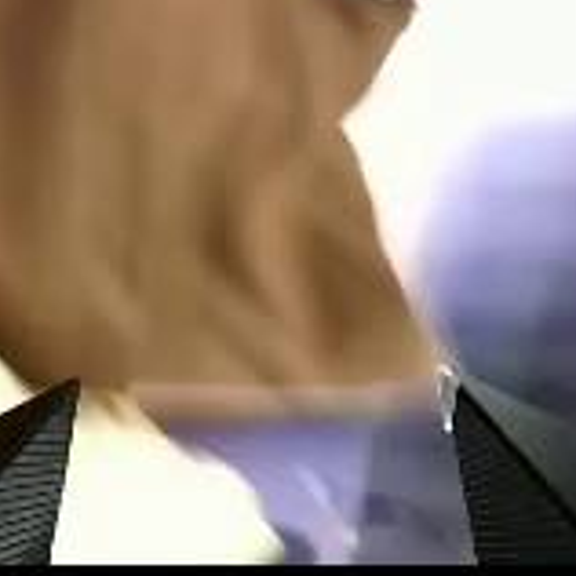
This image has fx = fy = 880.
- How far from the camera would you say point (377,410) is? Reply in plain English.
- Roughly 0.353 metres.
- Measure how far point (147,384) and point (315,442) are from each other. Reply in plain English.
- It's about 0.072 metres.
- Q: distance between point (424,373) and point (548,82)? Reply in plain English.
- Roughly 0.125 metres.
